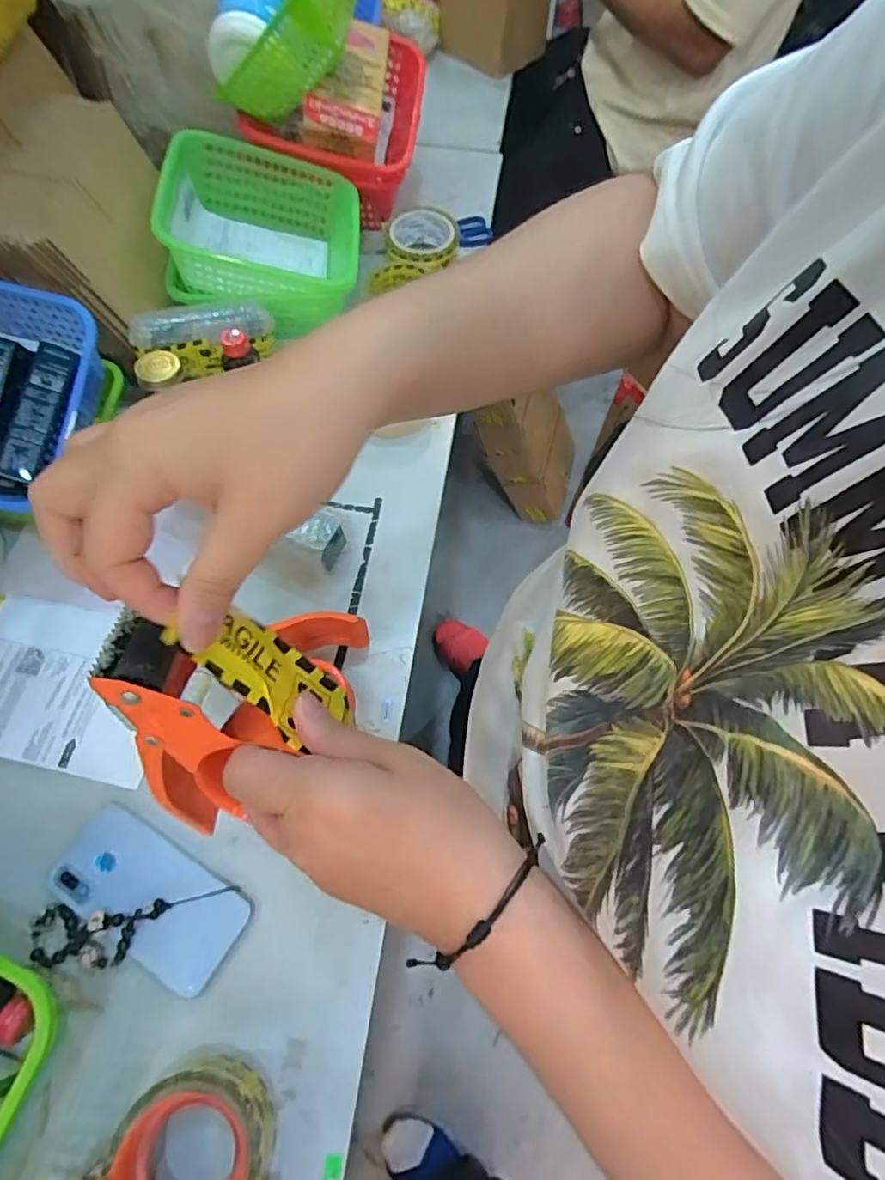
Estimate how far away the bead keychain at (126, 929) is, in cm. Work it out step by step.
Edges: (31, 941), (251, 918)
True span across the view ≈ 16.8 cm
Apparent span = √((251 − 31)² + (941 − 918)²) = 221 px
Focal length ≈ 590 px
Depth = focal length × true span ÷ apparent span = 590 × 16.8 ÷ 221 = 44.9 cm
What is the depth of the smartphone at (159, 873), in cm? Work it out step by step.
Edges: (68, 850), (225, 961)
True span across the view ≈ 15.1 cm
Apparent span = √((225 − 68)² + (961 − 850)²) = 192 px
Depth = focal length × true span ÷ apparent span = 590 × 15.1 ÷ 192 = 46.4 cm
